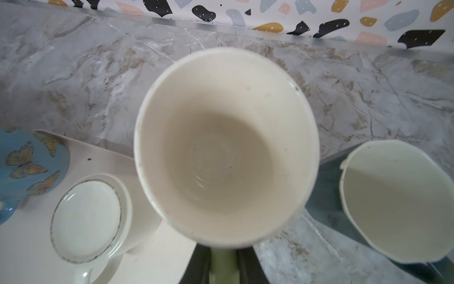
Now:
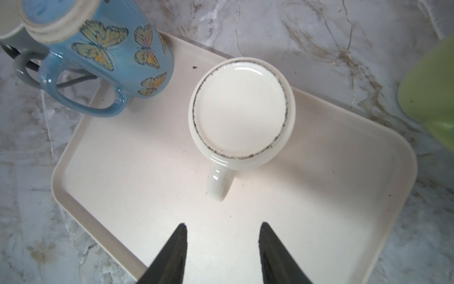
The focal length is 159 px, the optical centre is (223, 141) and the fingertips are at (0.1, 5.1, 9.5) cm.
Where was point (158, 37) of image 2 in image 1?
[44, 145]
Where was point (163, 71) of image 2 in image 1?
[54, 171]
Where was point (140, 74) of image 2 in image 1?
[23, 185]
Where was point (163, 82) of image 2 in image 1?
[57, 179]
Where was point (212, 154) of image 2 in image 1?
[66, 263]
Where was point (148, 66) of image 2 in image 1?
[31, 175]
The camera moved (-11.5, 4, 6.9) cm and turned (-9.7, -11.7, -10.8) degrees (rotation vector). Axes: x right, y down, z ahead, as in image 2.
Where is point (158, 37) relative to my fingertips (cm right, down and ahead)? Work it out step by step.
Match in image 1: (44, 145)
Lens distortion: small, but non-square pixels can throw off triangulation
Depth by eye ≈ 19.1 cm
Right of the camera ≈ -7.8 cm
Down from the camera ≈ -11.7 cm
Offset = (right, down, depth) - fingertips = (-7.8, -11.7, 19.1) - (0.1, 5.1, 9.5) = (-7.9, -16.8, 9.6) cm
If I closed now, would that point be between the fingertips? no
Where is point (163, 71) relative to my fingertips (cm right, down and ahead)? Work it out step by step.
Match in image 1: (54, 171)
Lens distortion: small
Corrected for the turn = (54, 171) rotated by (9.7, 11.7, 10.8) degrees = (112, 117)
Disparity in x = 112 - 163 = -51 px
Pixels from centre = 112 - 223 = -111 px
Depth = (focal length · move right - pixels from centre · move ahead) / disparity = (159 · (-11.5) - (-111) · 6.9) / (-51) = (-1828.5 - (-765.9)) / (-51) = -1062.6 / (-51) = 20.8 cm
Right of the camera ≈ -7.9 cm
Down from the camera ≈ -8.5 cm
Offset = (right, down, depth) - fingertips = (-7.9, -8.5, 20.8) - (0.1, 5.1, 9.5) = (-8.0, -13.6, 11.3) cm
If I closed now, would that point be between the fingertips? no
